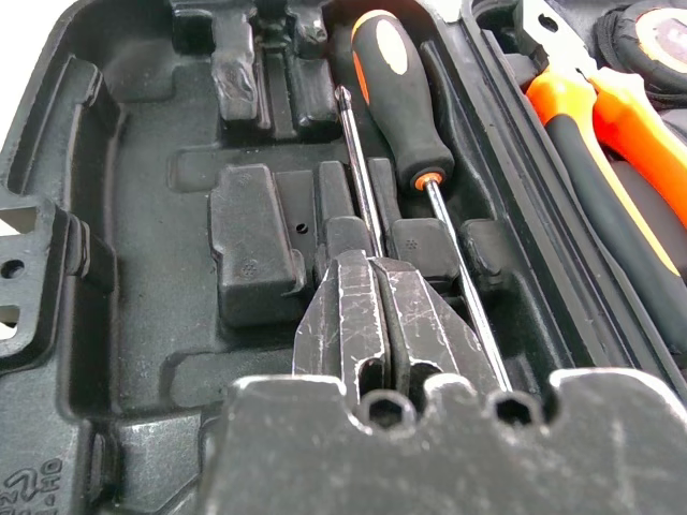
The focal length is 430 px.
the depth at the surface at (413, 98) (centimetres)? ~14.7 cm
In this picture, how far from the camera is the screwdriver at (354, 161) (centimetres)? ~13.8 cm
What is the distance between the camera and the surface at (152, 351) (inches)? ~4.5 in
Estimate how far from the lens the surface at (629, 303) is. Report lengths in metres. ~0.110 m
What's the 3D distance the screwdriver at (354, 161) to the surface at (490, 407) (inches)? ~3.9 in
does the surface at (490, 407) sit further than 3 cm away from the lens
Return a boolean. true
